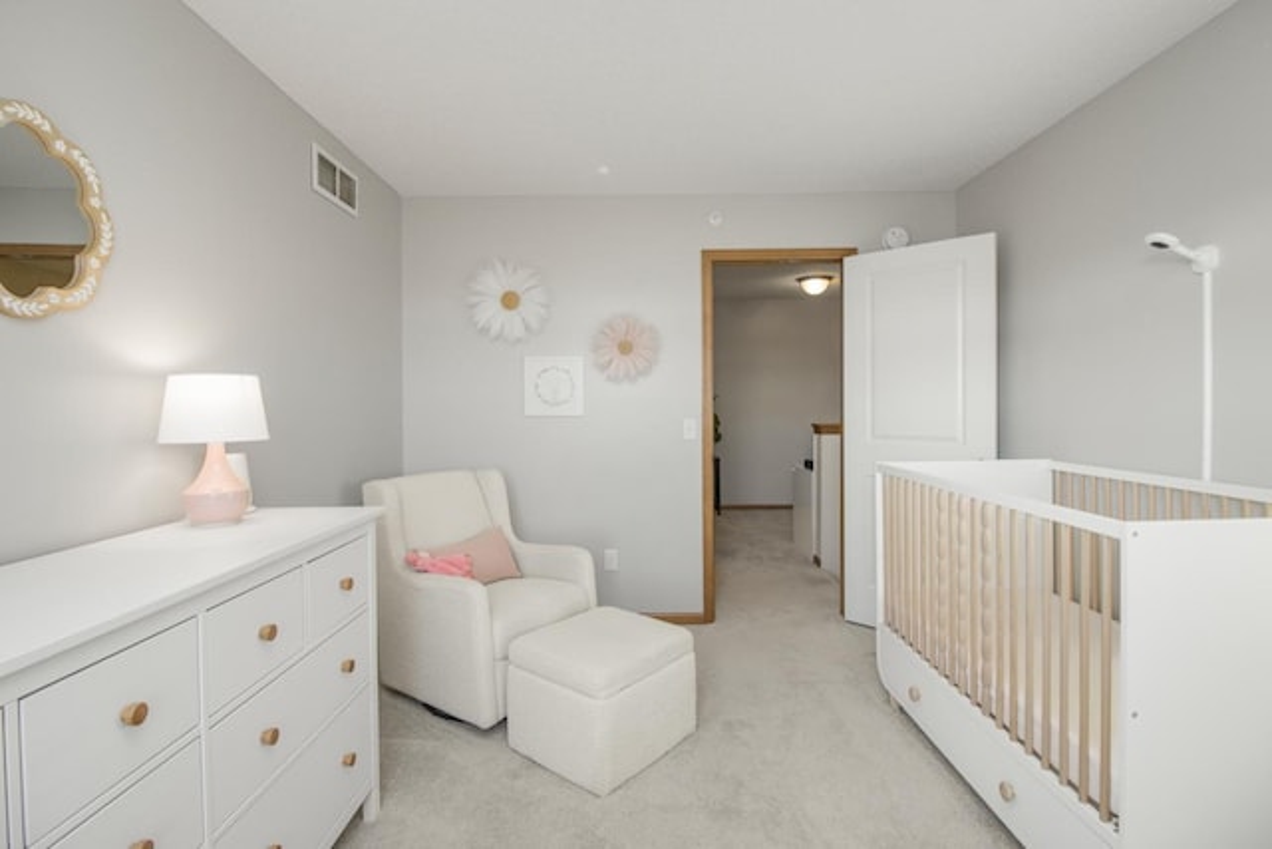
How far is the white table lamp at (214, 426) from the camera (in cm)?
145.0
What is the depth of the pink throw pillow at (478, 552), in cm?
250.6
